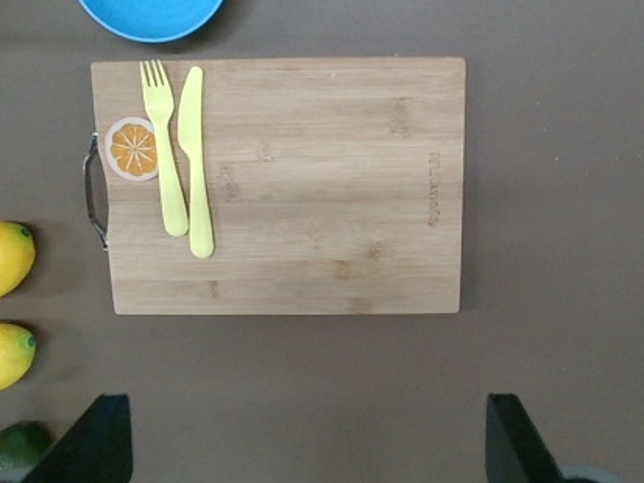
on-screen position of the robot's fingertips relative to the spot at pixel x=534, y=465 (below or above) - Above.
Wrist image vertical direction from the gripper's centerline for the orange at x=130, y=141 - Up.
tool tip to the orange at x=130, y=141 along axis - 37.7 cm.
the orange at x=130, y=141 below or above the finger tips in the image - Above.
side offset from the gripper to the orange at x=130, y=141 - 18.3 cm left.
